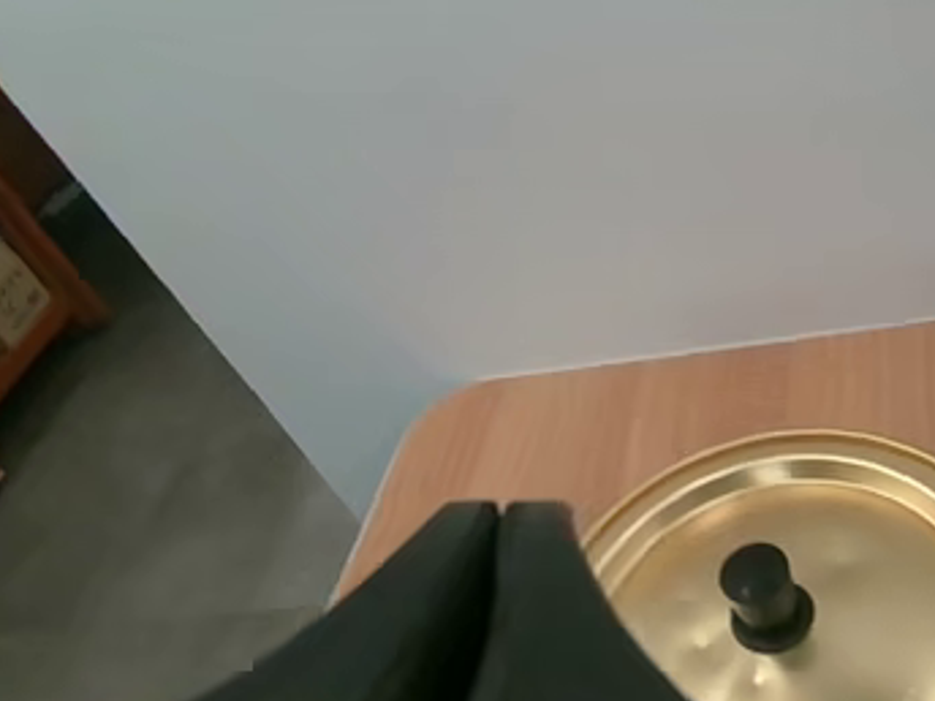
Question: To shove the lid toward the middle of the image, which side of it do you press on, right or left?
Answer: Right.

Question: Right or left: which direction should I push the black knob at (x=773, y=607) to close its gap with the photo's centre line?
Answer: Left.

